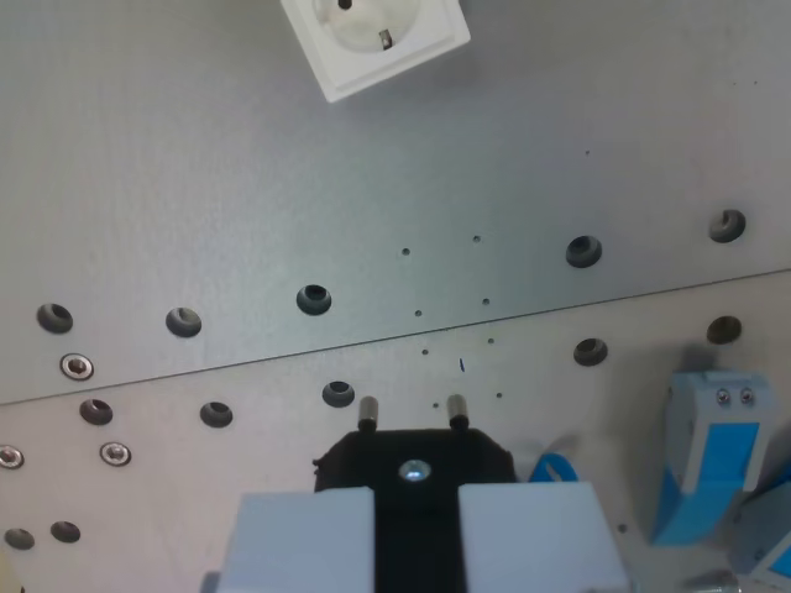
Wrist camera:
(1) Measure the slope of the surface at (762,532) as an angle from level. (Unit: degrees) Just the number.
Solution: 80
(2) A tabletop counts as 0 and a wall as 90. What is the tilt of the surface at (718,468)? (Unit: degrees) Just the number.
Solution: 3
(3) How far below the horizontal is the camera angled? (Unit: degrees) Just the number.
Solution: 63
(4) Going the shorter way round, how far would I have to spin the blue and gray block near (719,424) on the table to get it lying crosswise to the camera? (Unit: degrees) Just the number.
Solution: 89
